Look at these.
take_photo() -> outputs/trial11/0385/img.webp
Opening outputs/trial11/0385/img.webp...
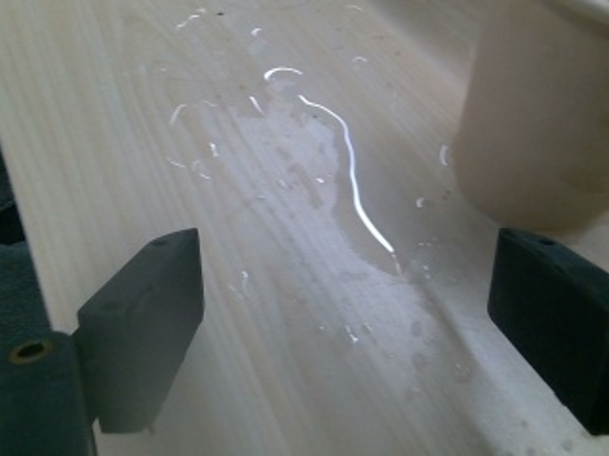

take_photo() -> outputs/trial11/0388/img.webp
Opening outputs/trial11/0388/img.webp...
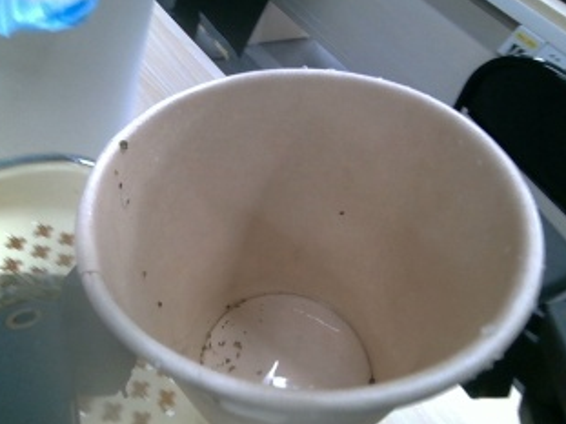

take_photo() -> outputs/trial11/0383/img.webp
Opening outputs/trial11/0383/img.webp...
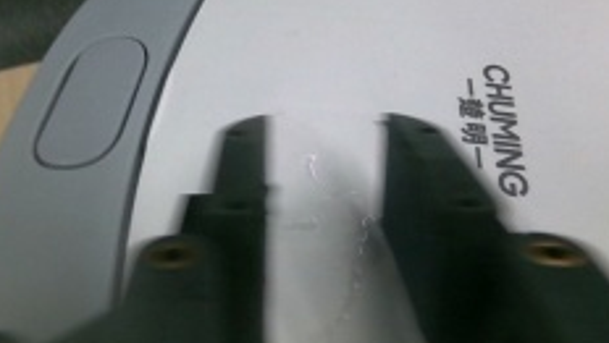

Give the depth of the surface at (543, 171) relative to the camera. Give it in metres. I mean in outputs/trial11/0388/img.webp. Maybe 0.767 metres.
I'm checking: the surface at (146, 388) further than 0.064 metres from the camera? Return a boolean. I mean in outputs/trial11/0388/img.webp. true
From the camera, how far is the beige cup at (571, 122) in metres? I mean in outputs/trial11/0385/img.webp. That's 0.091 metres.
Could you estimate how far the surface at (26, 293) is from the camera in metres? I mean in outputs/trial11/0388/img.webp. About 0.153 metres.
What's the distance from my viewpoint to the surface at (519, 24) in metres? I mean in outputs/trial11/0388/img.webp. Around 1.180 metres.
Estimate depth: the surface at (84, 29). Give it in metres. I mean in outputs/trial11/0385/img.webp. 0.199 metres, roughly.
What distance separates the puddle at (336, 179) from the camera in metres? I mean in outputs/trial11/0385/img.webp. Roughly 0.151 metres.
